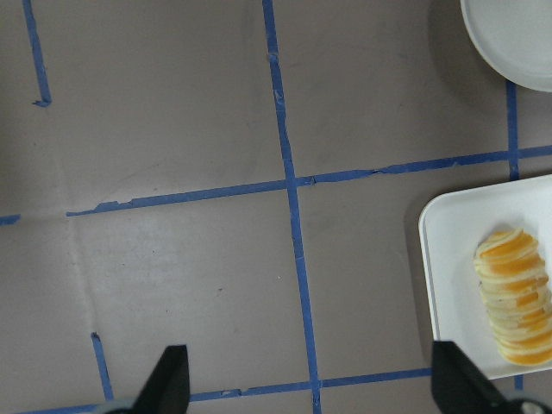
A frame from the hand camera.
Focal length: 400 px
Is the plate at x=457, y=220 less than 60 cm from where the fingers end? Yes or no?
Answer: yes
